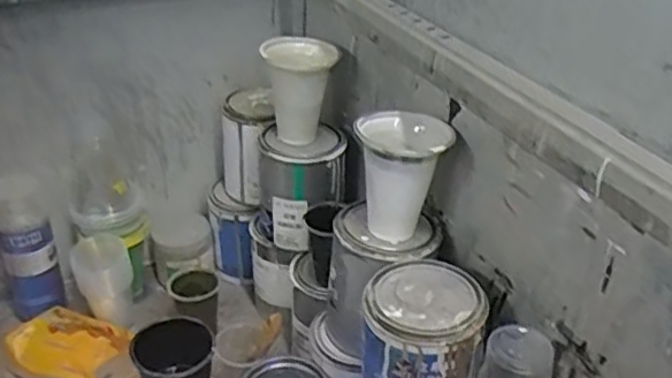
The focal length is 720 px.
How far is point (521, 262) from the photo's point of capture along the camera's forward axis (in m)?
0.620

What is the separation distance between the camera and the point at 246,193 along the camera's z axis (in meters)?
0.969

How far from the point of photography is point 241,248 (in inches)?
39.90

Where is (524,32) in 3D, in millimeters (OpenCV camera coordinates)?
(151, -125, 578)

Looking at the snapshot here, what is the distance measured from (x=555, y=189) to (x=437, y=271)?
146 mm

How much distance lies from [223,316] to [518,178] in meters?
0.521

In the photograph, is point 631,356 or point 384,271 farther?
point 384,271

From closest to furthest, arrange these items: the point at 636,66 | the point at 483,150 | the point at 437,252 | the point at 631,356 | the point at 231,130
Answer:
the point at 636,66
the point at 631,356
the point at 483,150
the point at 437,252
the point at 231,130

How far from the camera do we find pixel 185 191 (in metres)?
1.004

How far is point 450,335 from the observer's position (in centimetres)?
59.1

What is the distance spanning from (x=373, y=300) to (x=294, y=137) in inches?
11.89

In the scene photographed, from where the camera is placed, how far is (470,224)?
69.1cm

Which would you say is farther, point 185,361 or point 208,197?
point 208,197

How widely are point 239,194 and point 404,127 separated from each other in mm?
347

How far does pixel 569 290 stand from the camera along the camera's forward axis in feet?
1.874

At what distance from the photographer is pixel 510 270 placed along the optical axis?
0.642m

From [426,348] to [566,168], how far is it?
0.634 feet

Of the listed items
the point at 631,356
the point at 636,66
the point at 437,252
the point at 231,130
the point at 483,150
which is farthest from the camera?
the point at 231,130

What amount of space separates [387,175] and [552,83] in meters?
0.176

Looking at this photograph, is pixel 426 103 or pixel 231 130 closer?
pixel 426 103

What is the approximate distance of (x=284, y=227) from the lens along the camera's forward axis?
2.919 ft

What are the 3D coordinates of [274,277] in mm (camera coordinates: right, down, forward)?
(-81, 116, 947)

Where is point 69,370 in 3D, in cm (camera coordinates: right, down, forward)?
(-31.8, 21.6, 86.0)
